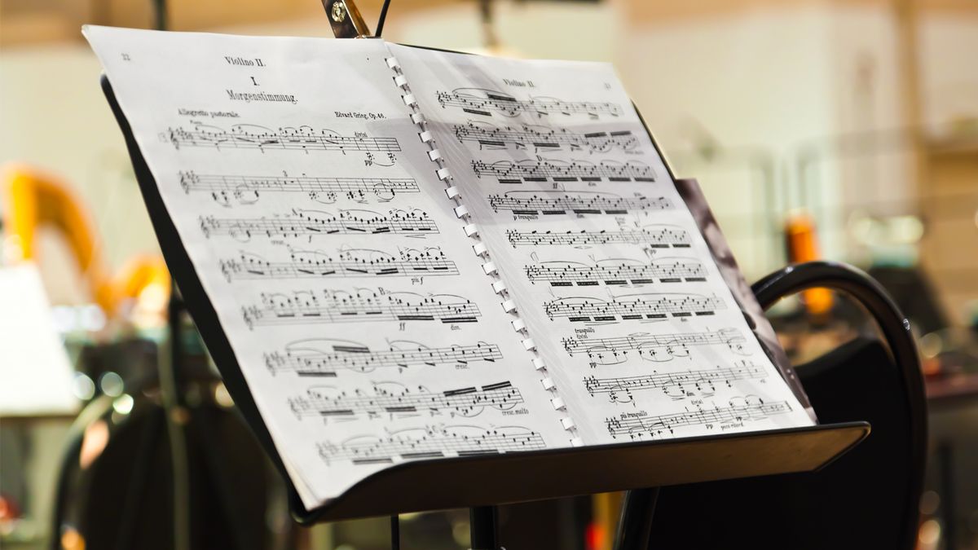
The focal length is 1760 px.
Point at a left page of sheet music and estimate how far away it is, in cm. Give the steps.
Pixel: (328, 249)
Edge pixels: (182, 34), (460, 453)
Size in pixels = sqrt((460 - 182)**2 + (453 - 34)**2) = 503 px
True size ~ 27.7 cm
Distance from the camera = focal length * true size / size in pixels = 1760 * 27.7 / 503 = 96.9 cm
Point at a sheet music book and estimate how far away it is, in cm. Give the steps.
Pixel: (441, 252)
Edge pixels: (89, 41), (812, 418)
Size in pixels = sqrt((812 - 89)**2 + (418 - 41)**2) = 815 px
True size ~ 46.7 cm
Distance from the camera = focal length * true size / size in pixels = 1760 * 46.7 / 815 = 100.8 cm
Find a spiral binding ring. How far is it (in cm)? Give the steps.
Pixel: (481, 248)
Edge pixels: (390, 57), (578, 444)
Size in pixels = sqrt((578 - 390)**2 + (444 - 57)**2) = 430 px
True size ~ 25.1 cm
Distance from the camera = focal length * true size / size in pixels = 1760 * 25.1 / 430 = 102.7 cm
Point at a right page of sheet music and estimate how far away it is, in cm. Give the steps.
Pixel: (596, 248)
Edge pixels: (461, 55), (723, 431)
Size in pixels = sqrt((723 - 461)**2 + (431 - 55)**2) = 458 px
True size ~ 27.8 cm
Distance from the camera = focal length * true size / size in pixels = 1760 * 27.8 / 458 = 106.8 cm
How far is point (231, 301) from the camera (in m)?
0.93
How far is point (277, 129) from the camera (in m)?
1.00
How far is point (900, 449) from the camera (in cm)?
122.2
